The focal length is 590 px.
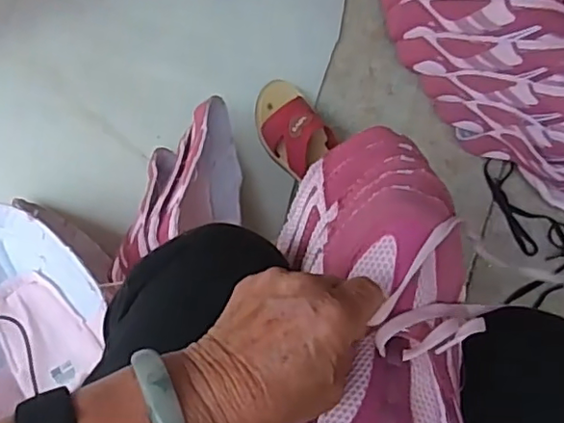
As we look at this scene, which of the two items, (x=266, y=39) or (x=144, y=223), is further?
(x=266, y=39)

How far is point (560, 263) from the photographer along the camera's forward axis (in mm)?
815

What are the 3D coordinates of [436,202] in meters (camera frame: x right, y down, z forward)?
(0.095, -0.003, 0.363)

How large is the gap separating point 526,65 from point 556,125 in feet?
0.268

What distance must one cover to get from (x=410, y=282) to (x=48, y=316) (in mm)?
412

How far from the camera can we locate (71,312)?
584mm

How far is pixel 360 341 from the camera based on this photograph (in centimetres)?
32.2

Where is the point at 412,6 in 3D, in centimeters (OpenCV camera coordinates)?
(17.4, -26.5, 81.4)

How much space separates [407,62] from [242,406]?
2.220 ft

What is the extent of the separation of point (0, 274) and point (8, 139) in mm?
301

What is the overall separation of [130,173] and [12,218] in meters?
0.278

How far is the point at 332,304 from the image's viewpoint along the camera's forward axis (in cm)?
26.6

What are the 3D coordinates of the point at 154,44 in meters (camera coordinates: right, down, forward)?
(-0.180, -0.230, 0.873)

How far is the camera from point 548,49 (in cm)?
71.1

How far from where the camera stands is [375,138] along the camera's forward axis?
1.449 feet

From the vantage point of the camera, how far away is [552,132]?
717mm

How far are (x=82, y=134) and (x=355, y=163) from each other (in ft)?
1.812

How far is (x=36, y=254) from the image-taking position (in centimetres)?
58.9

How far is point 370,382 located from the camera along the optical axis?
0.996ft
